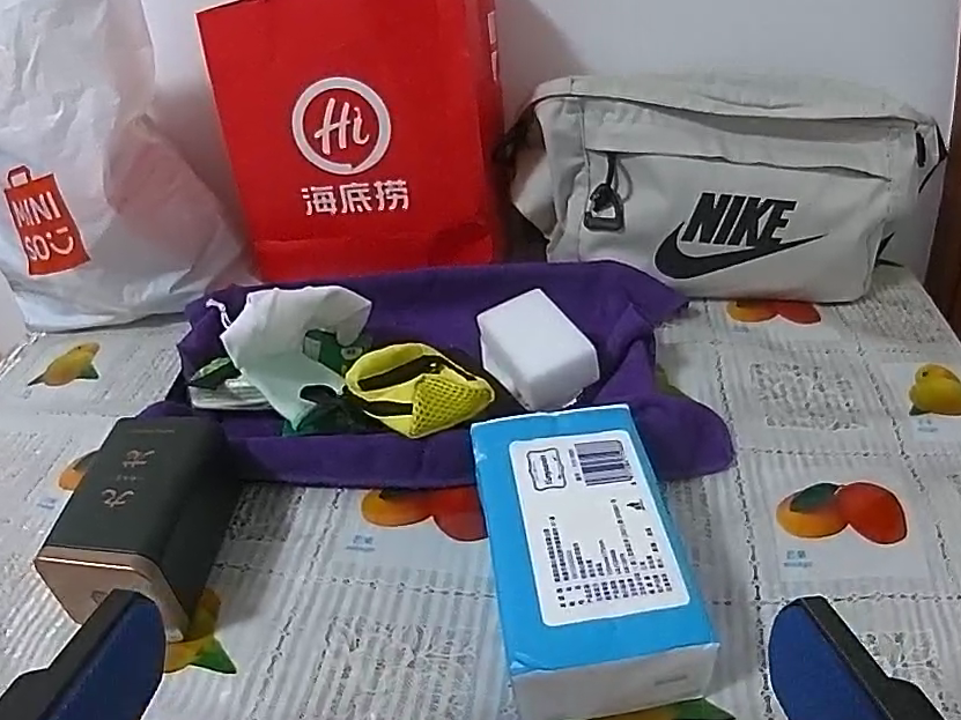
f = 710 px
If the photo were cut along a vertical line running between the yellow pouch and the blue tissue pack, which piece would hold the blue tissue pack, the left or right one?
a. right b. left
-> a.
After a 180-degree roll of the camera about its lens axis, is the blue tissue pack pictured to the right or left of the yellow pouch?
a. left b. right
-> a.
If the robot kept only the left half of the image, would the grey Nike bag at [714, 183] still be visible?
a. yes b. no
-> b.
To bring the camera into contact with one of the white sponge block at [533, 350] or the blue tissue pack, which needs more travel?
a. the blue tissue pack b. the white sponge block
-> b.
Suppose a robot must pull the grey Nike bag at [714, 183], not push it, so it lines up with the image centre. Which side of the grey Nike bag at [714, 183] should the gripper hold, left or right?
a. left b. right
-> a.
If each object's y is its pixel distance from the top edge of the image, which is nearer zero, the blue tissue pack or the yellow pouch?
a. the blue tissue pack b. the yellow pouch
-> b.
